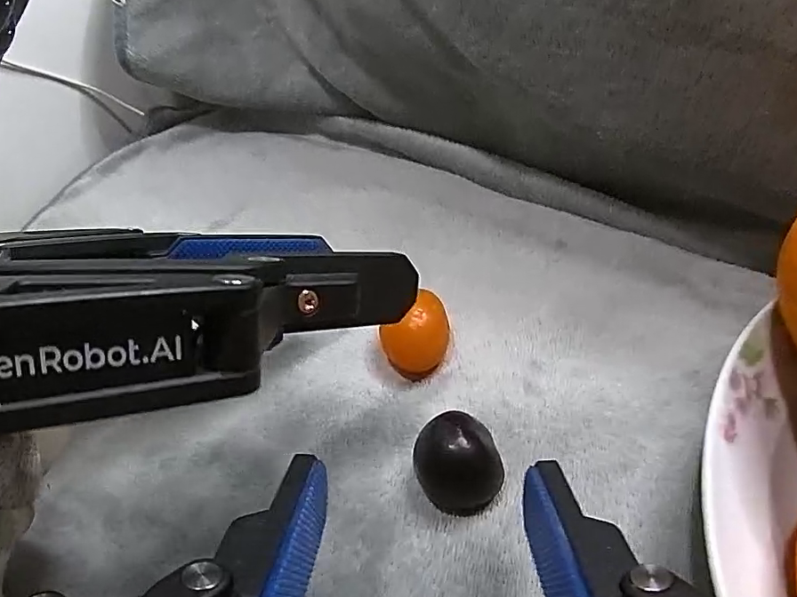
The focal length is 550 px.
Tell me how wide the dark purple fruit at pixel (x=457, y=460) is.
2.3 cm

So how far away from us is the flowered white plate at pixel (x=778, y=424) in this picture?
13.1 cm

